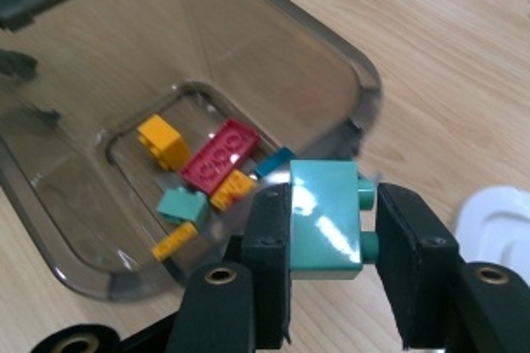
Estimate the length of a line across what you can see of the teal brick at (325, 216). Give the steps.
Real size ≈ 3.2 cm
Endpoints: (325, 160), (325, 279)
Apparent size = 279 − 160 = 119 px
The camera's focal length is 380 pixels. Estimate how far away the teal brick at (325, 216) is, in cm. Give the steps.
Distance = focal length × real size ÷ apparent size = 380 × 3.2 ÷ 119 = 10.2 cm
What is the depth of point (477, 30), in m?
0.369
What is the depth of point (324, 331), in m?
0.246
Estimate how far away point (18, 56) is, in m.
0.260
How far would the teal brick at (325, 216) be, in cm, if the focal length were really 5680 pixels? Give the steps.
Distance = focal length × real size ÷ apparent size = 5680 × 3.2 ÷ 119 = 152.7 cm
